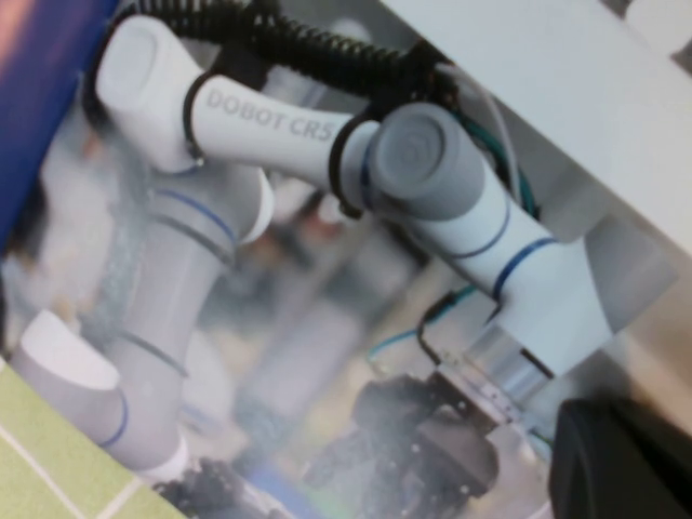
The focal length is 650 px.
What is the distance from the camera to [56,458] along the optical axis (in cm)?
17.3

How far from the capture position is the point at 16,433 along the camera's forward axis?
175 millimetres

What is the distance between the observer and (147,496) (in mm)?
166

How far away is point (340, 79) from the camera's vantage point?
0.105m

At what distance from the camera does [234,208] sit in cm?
11.6

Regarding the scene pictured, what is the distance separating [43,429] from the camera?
6.75 inches
